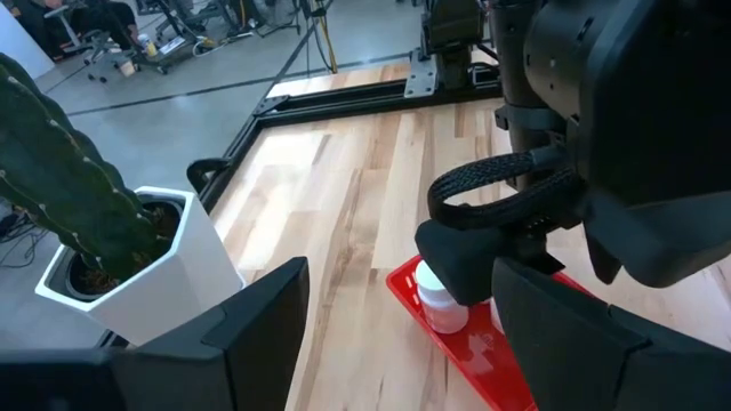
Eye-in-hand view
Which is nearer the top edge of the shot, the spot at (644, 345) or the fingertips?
The fingertips are closer to the top edge than the spot at (644, 345).
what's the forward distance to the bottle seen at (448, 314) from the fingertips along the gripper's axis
About 6.7 in.
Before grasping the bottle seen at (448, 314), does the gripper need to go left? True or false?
false
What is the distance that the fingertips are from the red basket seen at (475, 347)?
10.3 in, roughly.
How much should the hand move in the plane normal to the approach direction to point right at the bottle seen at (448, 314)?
Move 2.3 in right and 5.4 in down.
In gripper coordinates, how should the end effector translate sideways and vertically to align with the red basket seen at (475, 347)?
Move 3.4 in right and 6.9 in down.
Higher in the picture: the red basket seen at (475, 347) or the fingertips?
In the picture, the fingertips appear higher than the red basket seen at (475, 347).
